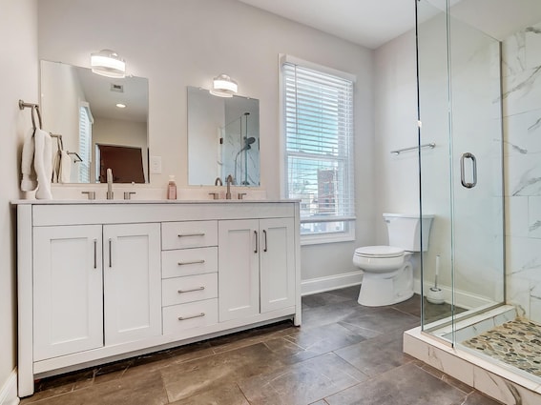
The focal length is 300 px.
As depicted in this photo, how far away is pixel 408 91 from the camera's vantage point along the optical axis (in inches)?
113

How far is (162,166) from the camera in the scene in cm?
219

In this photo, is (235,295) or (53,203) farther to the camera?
(235,295)

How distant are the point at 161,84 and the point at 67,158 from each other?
2.62ft

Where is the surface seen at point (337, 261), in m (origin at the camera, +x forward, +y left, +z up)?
(2.97, -0.67, -0.59)

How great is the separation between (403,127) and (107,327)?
2873 mm

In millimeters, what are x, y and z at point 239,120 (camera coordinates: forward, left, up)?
(2471, 252, 669)

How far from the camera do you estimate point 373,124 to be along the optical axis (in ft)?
10.5

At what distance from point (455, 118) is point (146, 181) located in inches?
86.5

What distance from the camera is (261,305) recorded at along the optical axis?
6.43 ft

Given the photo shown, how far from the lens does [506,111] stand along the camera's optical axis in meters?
2.12

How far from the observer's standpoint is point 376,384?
1.38 meters

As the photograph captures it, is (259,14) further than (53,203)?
Yes

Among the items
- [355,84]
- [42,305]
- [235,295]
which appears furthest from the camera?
[355,84]

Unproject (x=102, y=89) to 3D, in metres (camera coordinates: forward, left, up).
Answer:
(2.07, 1.12, 0.76)

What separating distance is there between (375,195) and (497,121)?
1.29 meters

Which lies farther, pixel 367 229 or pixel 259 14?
pixel 367 229

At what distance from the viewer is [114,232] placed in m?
1.58

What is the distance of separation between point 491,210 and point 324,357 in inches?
63.4

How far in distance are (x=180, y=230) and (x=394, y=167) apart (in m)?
2.23

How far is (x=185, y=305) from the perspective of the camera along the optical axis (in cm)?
175

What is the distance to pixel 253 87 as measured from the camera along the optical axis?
255 centimetres

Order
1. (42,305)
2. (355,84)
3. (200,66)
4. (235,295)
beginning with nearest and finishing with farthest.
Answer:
1. (42,305)
2. (235,295)
3. (200,66)
4. (355,84)
